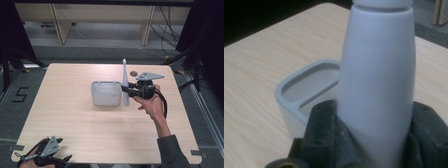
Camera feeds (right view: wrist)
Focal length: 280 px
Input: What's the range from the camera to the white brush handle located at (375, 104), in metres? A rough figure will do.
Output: approx. 0.08 metres
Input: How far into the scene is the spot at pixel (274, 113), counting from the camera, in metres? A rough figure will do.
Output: approx. 0.39 metres
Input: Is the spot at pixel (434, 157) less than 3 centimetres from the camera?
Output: no
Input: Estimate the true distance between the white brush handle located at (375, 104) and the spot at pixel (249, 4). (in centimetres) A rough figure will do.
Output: approx. 107 centimetres
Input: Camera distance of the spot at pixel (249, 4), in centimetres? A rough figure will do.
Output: approx. 106 centimetres
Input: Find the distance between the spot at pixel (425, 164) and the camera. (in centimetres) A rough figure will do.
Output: approx. 8 centimetres
